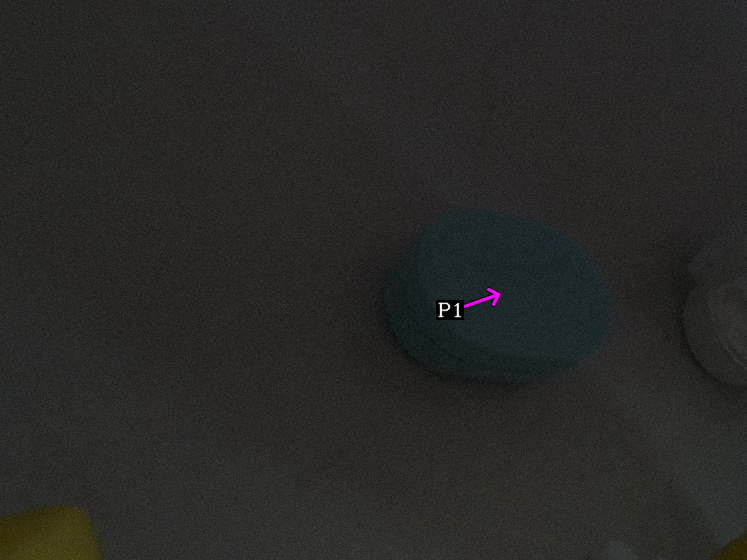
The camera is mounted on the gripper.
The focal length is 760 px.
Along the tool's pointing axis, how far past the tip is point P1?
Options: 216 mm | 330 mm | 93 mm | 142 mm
93 mm

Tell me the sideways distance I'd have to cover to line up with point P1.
Right 7 mm

